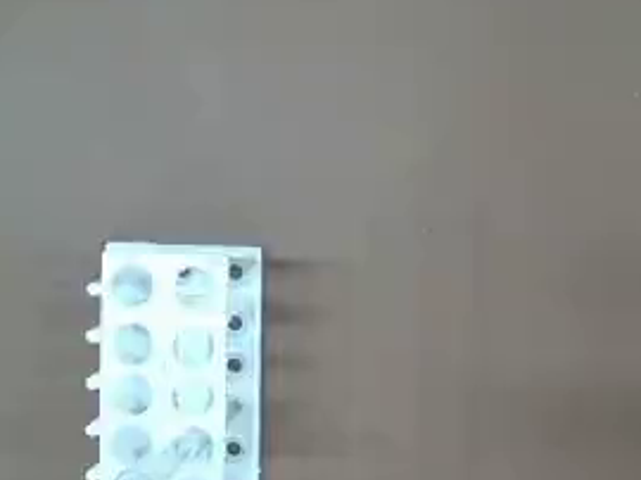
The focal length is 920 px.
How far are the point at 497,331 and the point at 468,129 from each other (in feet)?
0.431

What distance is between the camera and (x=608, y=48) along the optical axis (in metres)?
0.570

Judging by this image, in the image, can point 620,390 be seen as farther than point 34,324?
No

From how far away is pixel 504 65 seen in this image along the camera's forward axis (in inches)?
22.86

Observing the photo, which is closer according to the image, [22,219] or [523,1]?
[523,1]

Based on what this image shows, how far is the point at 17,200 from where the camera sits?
0.631 metres

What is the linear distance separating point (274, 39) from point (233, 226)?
12.2 cm

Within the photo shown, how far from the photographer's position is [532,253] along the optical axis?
0.584 meters

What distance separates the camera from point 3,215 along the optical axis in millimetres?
633

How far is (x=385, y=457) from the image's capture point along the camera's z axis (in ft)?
1.983

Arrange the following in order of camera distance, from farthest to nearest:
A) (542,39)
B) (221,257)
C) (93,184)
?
(93,184)
(542,39)
(221,257)

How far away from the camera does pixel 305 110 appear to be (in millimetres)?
601

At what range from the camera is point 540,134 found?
579 mm

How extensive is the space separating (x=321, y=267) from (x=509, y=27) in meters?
0.194

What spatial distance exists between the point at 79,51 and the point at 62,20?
0.071ft

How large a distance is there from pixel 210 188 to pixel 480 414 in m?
0.229

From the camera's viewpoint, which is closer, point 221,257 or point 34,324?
point 221,257

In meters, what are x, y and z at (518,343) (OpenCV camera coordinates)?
(0.129, 0.067, 0.588)

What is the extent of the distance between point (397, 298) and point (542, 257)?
0.319 ft

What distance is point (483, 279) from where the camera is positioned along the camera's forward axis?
589mm

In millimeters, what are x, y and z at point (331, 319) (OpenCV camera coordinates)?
(9, 52, 605)

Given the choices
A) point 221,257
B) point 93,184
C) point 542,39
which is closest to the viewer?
point 221,257

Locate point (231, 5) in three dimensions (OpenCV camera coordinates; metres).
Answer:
(-0.054, -0.147, 0.604)
